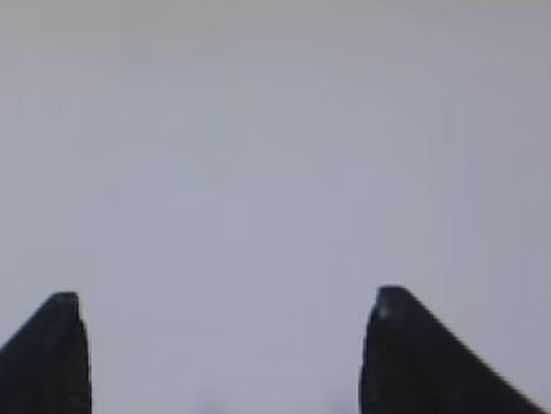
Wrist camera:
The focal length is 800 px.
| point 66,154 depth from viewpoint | 41.3 centimetres. |
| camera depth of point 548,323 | 36.9 centimetres. |
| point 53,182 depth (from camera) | 40.3 centimetres. |
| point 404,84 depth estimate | 44.2 centimetres. |
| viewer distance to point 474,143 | 42.2 centimetres. |
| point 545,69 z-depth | 45.0 centimetres. |
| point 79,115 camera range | 42.7 centimetres. |
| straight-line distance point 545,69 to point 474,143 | 6.9 centimetres. |
